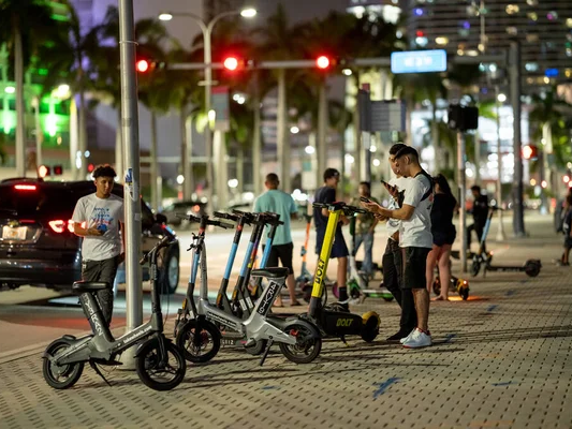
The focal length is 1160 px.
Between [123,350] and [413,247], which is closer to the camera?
[123,350]

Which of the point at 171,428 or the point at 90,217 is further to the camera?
the point at 90,217

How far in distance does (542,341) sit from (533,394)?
297cm

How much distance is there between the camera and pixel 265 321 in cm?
1040

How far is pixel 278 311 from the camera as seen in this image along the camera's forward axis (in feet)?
48.6

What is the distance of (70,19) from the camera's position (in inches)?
2584

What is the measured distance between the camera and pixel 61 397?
9.03m

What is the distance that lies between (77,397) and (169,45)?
70828 millimetres

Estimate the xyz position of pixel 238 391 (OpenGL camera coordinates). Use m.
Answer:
(-0.37, -1.39, -9.08)

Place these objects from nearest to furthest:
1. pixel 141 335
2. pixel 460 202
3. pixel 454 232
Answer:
1. pixel 141 335
2. pixel 454 232
3. pixel 460 202

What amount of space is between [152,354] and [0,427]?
1.53 meters

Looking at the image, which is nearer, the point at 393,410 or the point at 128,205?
the point at 393,410

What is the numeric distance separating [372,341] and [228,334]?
1620mm

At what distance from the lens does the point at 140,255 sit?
1037 cm

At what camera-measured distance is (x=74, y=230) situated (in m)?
11.1

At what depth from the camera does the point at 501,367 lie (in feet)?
32.5

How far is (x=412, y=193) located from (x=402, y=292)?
109cm

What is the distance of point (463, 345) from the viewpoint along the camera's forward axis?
1131 cm

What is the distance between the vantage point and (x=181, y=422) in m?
7.97

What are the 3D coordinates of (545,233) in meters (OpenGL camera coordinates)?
(9.48, -0.69, -42.28)

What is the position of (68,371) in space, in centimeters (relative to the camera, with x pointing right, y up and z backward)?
(-176, -127, -940)

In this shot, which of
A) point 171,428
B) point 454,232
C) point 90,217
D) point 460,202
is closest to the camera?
point 171,428

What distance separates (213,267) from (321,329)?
1406cm
